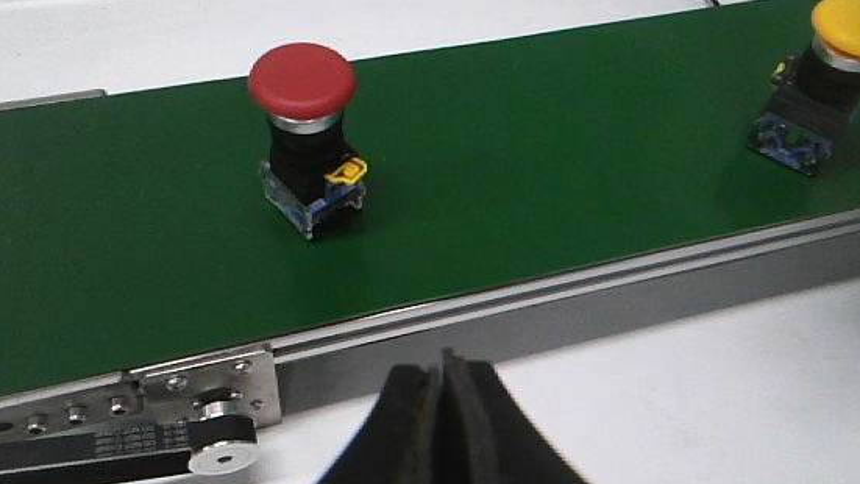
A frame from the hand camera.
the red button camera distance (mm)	269
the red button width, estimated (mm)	37
